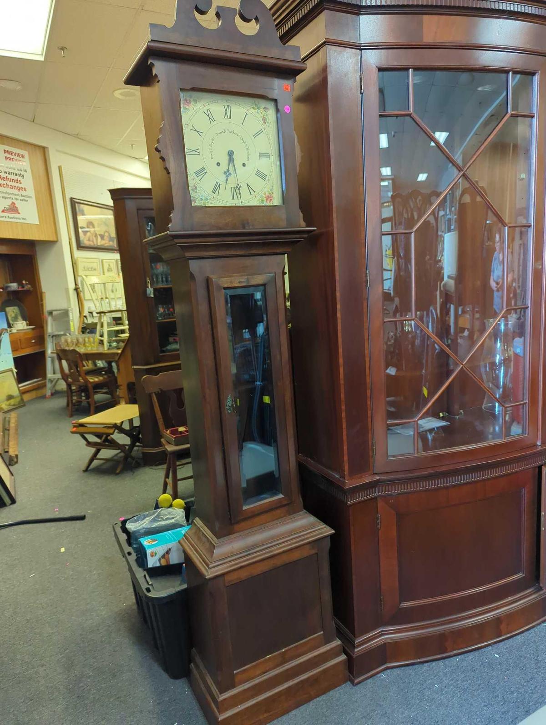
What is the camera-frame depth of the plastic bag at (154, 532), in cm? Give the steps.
Opposite edges: (123, 526), (188, 526)
Physical size across the view ≈ 28.3 cm
Size in pixels = 188 - 123 = 65 px
Focal length ≈ 460 px
Depth = focal length × physical size / size in pixels = 460 × 28.3 / 65 = 200.3 cm
